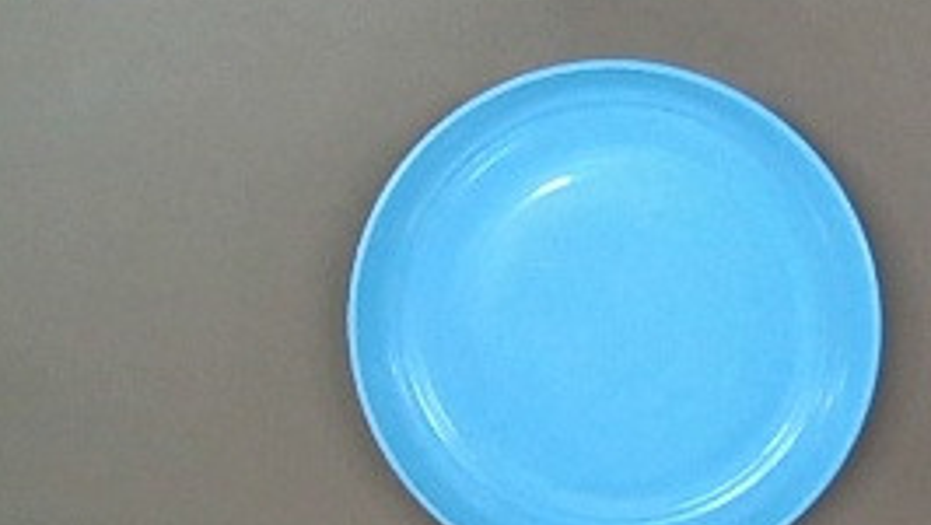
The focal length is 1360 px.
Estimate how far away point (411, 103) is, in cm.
51.9
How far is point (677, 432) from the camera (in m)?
0.53
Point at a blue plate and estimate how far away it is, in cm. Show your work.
Pixel: (617, 323)
Edge pixels: (351, 323), (880, 323)
Size in pixels = 880 − 351 = 529 px
Real size ≈ 19.9 cm
Depth = focal length × real size / size in pixels = 1360 × 19.9 / 529 = 51.2 cm
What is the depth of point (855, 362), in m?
0.51
